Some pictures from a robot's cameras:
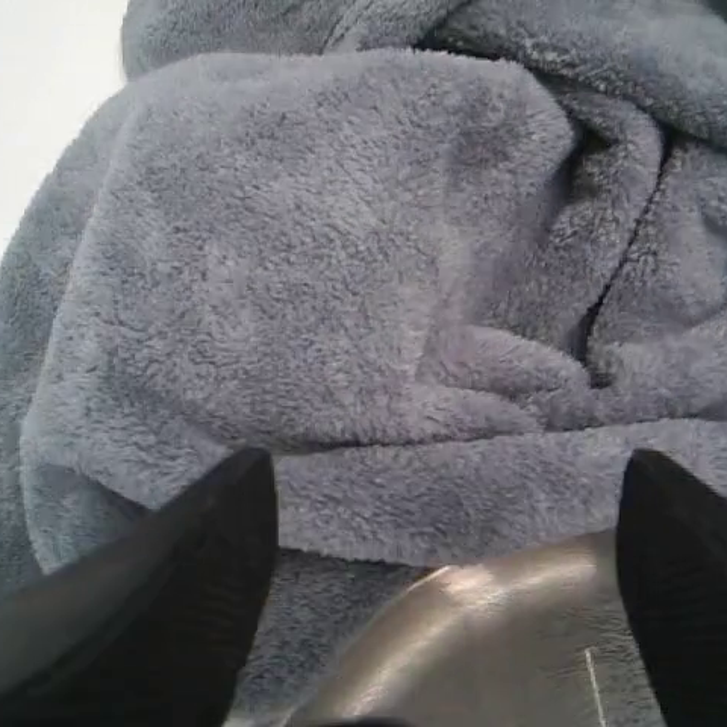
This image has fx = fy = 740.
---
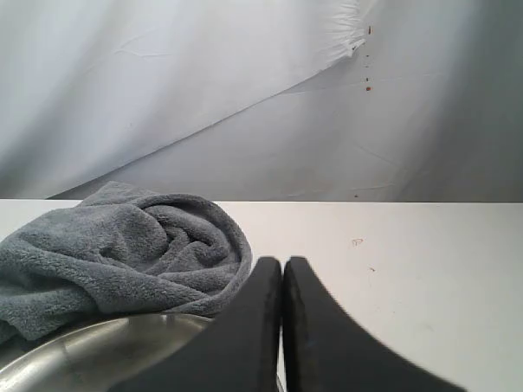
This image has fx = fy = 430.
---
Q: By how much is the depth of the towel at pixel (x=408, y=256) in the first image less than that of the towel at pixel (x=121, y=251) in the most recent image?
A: 11.3 in
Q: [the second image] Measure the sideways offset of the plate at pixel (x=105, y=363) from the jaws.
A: 6.0 in to the left
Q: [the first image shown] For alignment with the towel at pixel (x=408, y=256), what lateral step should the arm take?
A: 0.3 in to the left
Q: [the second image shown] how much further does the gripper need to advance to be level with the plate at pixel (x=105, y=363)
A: 8.3 in
